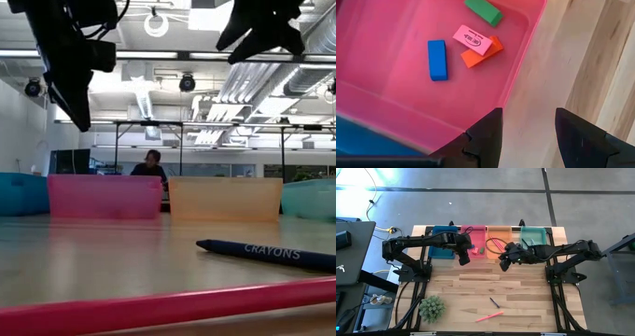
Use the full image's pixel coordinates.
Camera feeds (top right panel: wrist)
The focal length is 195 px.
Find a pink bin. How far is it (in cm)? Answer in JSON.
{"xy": [394, 101], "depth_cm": 24.4}
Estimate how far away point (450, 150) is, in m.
0.060
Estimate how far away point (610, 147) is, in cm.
6.4
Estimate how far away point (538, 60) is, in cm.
24.5
